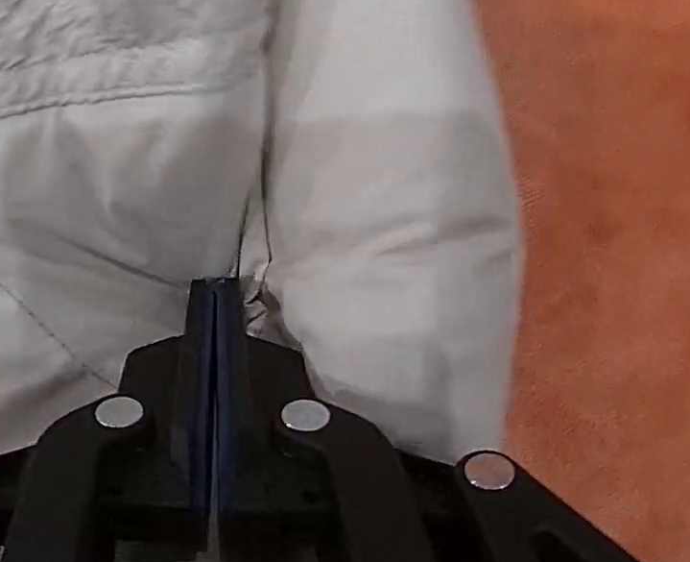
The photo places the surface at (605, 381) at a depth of 12.5 cm.
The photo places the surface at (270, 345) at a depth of 10.1 cm.
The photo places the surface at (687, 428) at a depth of 11.8 cm.
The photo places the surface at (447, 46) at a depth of 10.2 cm.
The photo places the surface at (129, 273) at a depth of 11.4 cm.
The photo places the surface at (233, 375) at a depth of 9.0 cm.
